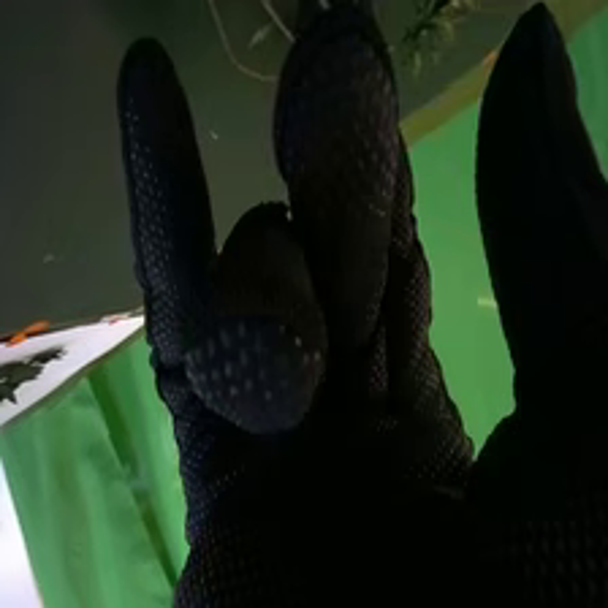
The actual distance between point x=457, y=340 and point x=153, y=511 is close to 89.4 cm.
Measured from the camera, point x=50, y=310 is 23.7 cm away.
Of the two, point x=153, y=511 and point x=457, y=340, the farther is point x=153, y=511.
